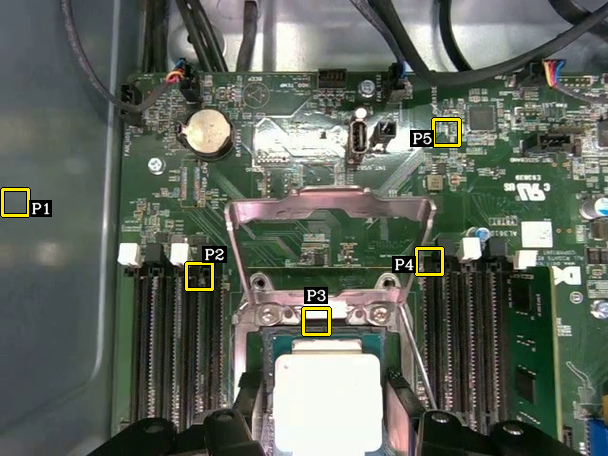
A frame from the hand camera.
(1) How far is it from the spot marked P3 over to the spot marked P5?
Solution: About 102mm.
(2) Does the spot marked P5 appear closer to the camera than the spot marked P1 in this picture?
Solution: no
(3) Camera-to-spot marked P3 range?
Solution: Somewhere near 156mm.
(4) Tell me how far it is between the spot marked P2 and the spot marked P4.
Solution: Close to 98mm.
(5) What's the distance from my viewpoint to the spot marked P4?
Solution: Depth: 161mm.
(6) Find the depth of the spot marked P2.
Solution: Its depth is about 159mm.
